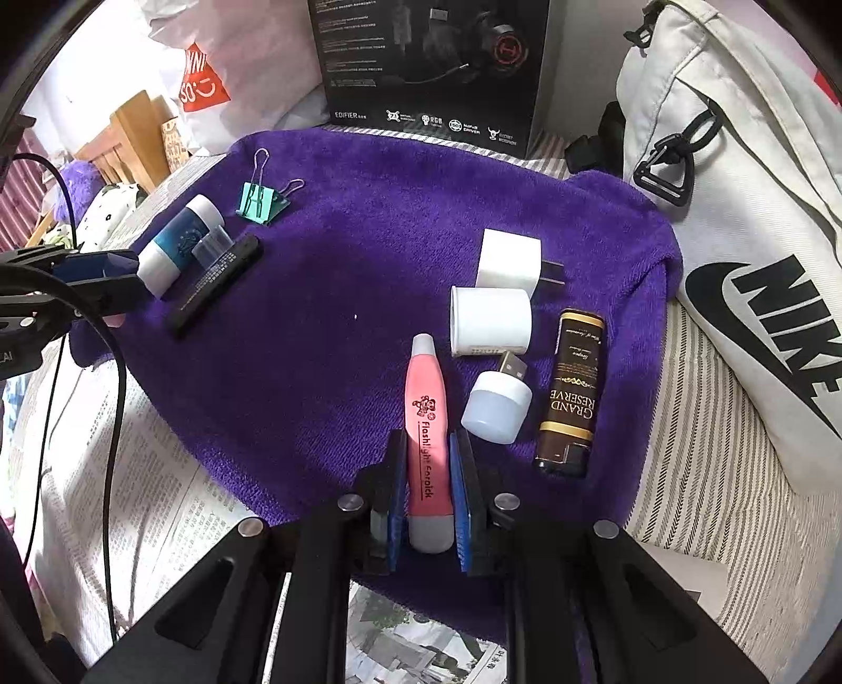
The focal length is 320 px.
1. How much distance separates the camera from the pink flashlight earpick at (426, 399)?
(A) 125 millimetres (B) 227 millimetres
A
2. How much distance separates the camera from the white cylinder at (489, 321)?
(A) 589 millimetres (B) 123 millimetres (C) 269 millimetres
B
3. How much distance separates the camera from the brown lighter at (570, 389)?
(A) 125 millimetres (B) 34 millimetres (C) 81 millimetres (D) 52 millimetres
A
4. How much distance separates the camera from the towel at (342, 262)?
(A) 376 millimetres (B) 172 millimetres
B
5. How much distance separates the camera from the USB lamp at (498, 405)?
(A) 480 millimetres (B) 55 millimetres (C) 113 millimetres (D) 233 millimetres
C
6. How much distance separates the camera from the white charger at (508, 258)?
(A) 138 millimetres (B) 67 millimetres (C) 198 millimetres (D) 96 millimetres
A
